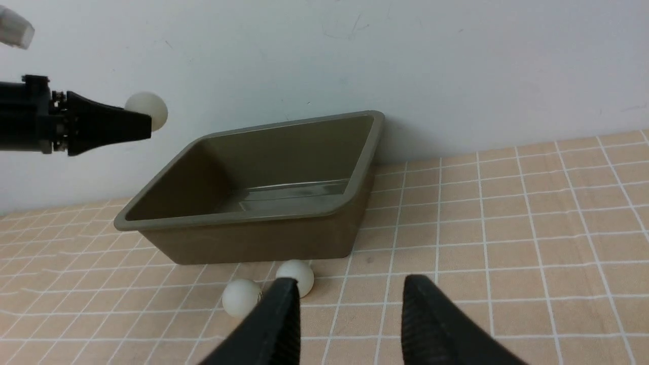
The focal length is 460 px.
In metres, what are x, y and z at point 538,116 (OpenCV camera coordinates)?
(0.262, -0.095, 0.592)

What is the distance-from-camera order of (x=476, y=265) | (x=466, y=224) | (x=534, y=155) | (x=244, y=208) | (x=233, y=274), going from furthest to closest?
(x=244, y=208) > (x=534, y=155) > (x=233, y=274) > (x=466, y=224) > (x=476, y=265)

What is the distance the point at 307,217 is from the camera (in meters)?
0.462

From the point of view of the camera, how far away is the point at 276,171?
27.43 inches

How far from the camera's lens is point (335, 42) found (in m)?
0.589

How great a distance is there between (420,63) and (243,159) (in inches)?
11.74

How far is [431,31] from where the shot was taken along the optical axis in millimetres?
557

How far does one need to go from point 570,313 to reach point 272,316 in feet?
1.197

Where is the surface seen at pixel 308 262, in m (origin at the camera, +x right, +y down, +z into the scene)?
(-0.030, 0.083, 0.531)

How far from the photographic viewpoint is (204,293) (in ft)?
1.756

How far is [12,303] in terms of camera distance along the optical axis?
62.7cm

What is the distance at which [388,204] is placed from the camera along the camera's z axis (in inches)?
23.06

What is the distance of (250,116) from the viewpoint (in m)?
0.682

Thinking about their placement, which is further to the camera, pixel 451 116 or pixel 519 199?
pixel 451 116

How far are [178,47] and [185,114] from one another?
4.09 inches

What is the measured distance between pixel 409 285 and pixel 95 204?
84.6 cm

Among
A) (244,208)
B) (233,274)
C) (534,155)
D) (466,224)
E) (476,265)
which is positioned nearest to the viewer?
(476,265)

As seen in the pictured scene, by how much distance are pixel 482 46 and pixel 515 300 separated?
0.309m

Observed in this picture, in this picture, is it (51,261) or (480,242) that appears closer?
(480,242)

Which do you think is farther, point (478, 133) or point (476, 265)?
point (478, 133)

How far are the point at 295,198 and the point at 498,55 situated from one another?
0.324m

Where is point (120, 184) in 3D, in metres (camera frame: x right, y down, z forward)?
(-0.380, -0.011, 0.820)

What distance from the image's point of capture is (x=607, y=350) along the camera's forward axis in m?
0.348
